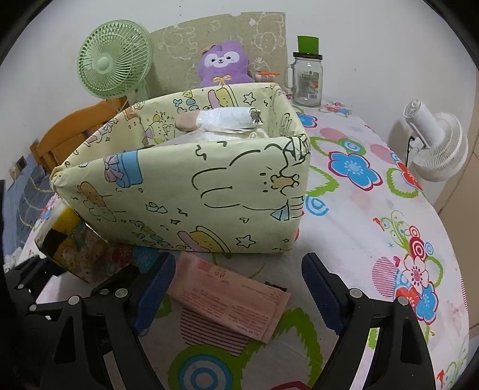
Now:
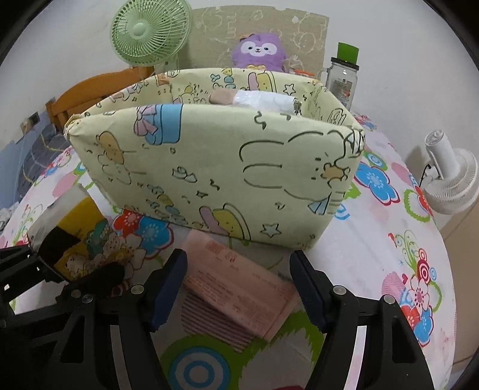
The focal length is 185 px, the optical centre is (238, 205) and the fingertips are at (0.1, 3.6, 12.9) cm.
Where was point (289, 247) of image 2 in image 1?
[268, 253]
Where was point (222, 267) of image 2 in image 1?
[213, 283]
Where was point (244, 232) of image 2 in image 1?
[222, 246]
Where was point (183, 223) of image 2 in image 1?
[170, 247]
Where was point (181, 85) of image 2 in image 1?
[148, 115]
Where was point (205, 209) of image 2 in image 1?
[182, 233]
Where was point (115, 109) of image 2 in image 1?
[88, 159]
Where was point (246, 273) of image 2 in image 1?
[236, 285]
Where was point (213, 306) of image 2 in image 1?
[208, 318]
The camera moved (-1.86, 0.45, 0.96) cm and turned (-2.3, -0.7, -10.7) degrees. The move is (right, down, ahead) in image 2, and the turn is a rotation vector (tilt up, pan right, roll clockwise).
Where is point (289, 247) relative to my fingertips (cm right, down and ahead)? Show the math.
Match in image 1: (268, 253)
Lens distortion: small
With the camera's turn undone = (268, 253) rotated by (2.3, 0.7, 10.7) degrees = (261, 250)
Parallax in x = 261 - 289 = -28 px
Pixels from centre = 261 - 238 = 23 px
Depth = (focal length × move right - pixels from centre × move ahead) / parallax = (185 × (-1.86) - 23 × 0.96) / (-28) = (-344.1 - 22.08) / (-28) = -366.18 / (-28) = 13.1 cm
Right of the camera ≈ 3.8 cm
Down from the camera ≈ 3.1 cm
Offset = (right, down, depth) - fingertips = (3.8, 3.1, 13.1) - (0.1, 3.6, 12.9) = (3.7, -0.5, 0.2) cm
Would the fingertips close on that exact spot? maybe
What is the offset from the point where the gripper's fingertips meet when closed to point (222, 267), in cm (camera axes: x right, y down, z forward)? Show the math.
Match in image 1: (213, 283)
Lens distortion: too large to triangulate
Depth by eye ≈ 11.3 cm
Right of the camera = (x - centre x) × depth / focal length = (222 - 238) × 11.3 / 185 = -1.0 cm
Down from the camera = (y - centre y) × depth / focal length = (267 - 205) × 11.3 / 185 = 3.8 cm
Offset = (right, down, depth) - fingertips = (-1.0, 3.8, 11.3) - (0.1, 3.6, 12.9) = (-1.1, 0.2, -1.6) cm
Would the fingertips close on that exact spot? yes
